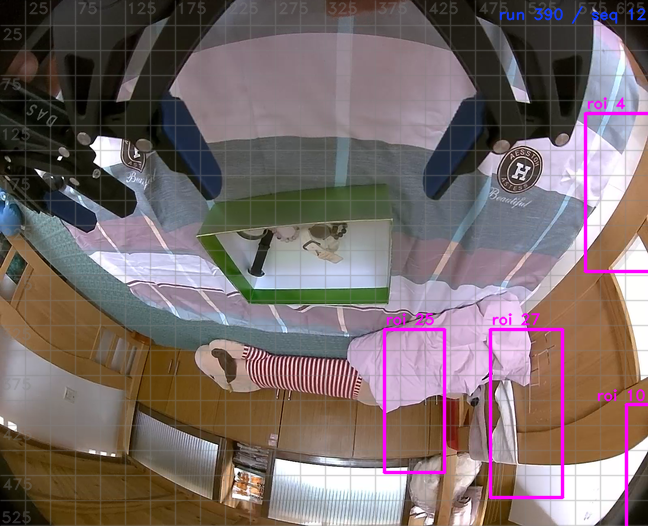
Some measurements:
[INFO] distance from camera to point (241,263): 462 millimetres
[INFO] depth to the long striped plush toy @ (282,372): 1017 millimetres
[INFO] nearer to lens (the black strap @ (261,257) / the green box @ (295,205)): the green box
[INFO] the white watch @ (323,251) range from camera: 358 millimetres
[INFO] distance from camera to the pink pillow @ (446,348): 561 millimetres
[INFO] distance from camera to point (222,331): 907 millimetres
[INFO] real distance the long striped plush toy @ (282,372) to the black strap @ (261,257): 749 millimetres
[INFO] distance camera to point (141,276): 602 millimetres
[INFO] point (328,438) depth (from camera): 1027 millimetres
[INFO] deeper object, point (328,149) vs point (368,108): point (328,149)
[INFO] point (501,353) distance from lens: 488 millimetres
